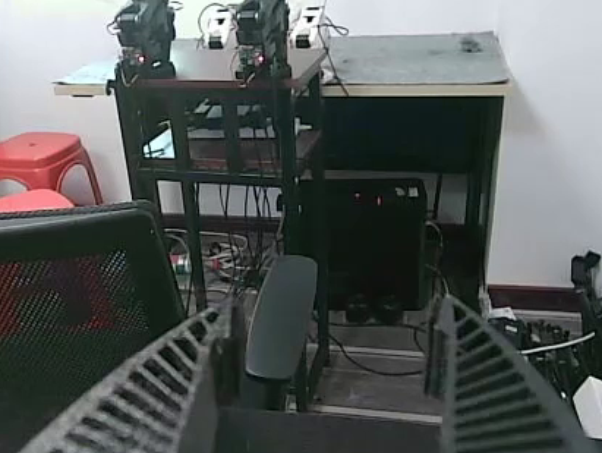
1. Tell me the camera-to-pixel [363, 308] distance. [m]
1.76 m
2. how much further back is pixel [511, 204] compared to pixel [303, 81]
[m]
0.57 m
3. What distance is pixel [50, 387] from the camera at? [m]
0.55 m
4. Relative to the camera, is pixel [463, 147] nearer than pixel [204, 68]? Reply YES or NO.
NO
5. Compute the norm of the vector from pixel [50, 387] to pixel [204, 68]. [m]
0.83 m
